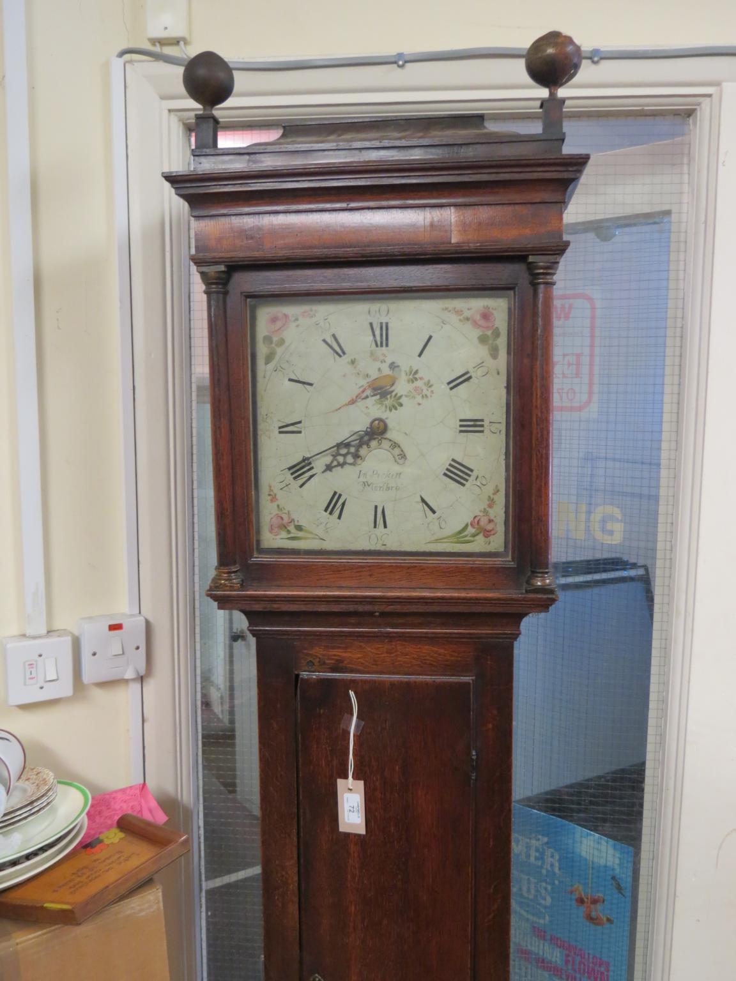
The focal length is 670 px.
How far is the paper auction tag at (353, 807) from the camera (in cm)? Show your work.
Endpoints: (350, 779), (352, 833)
Actual size ≈ 7.8 cm
Size in the image = √((352 - 350)² + (833 - 779)²) = 54 px
Distance = focal length · actual size / size in the image = 670 · 7.8 / 54 = 96.8 cm
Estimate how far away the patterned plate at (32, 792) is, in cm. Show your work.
Endpoints: (45, 768), (5, 826)
Actual size ≈ 10.6 cm
Size in the image = √((45 - 5)² + (826 - 768)²) = 70 px
Distance = focal length · actual size / size in the image = 670 · 10.6 / 70 = 101.5 cm
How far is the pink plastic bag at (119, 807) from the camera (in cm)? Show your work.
Endpoints: (81, 840), (167, 818)
Actual size ≈ 15.3 cm
Size in the image = √((167 - 81)² + (840 - 818)²) = 89 px
Distance = focal length · actual size / size in the image = 670 · 15.3 / 89 = 115.2 cm
